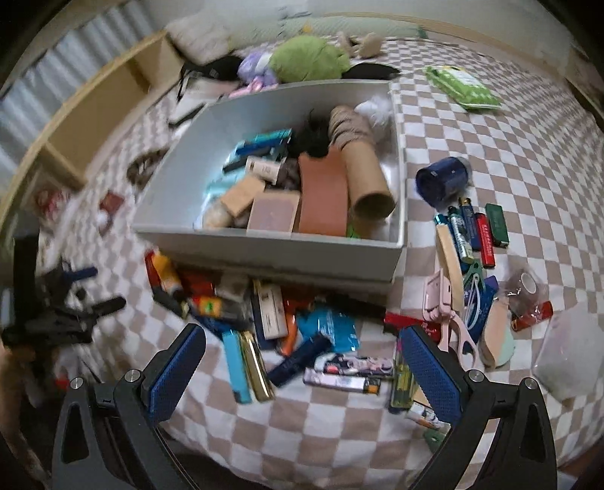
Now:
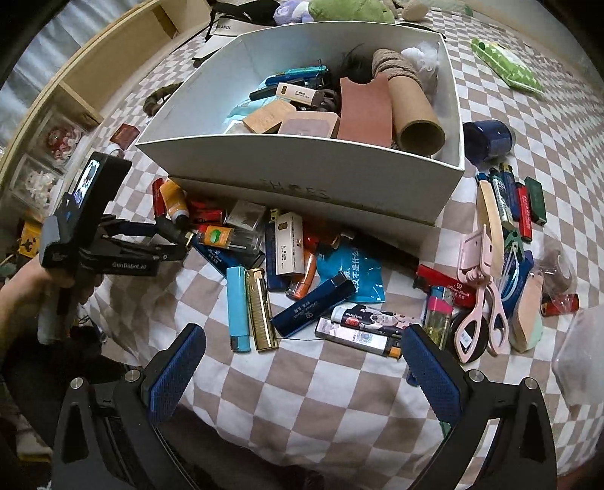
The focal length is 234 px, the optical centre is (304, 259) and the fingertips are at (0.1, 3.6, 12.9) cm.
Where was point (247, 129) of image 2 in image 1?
[224, 208]
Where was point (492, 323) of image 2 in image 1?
[460, 350]
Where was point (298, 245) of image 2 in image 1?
[280, 312]
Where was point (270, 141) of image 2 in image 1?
[244, 238]
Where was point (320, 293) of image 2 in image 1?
[303, 350]
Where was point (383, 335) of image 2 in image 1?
[361, 377]
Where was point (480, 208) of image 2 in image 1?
[439, 250]
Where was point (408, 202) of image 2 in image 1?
[365, 270]
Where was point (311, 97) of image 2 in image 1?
[276, 175]
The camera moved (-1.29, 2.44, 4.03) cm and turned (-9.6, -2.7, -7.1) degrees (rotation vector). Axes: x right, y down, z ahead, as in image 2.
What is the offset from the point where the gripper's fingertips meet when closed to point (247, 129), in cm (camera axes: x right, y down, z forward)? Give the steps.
Match in image 1: (224, 208)
Lens distortion: too large to triangulate
Depth by eye ~ 22.9 cm
Right of the camera ~ -6.4 cm
Down from the camera ~ -14.7 cm
Offset = (right, down, depth) - fingertips = (-6.4, -14.7, 22.9) - (0.1, 3.6, 12.9) = (-6.5, -18.3, 10.0) cm
If I closed now, would that point be between the fingertips? no
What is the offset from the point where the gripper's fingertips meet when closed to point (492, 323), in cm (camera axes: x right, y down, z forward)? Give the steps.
Match in image 1: (460, 350)
Lens distortion: too large to triangulate
Depth by eye ~ 15.8 cm
Right of the camera ~ 17.4 cm
Down from the camera ~ 6.0 cm
Offset = (right, down, depth) - fingertips = (17.4, 6.0, 15.8) - (0.1, 3.6, 12.9) = (17.3, 2.4, 2.9) cm
If I closed now, would that point be between the fingertips? no
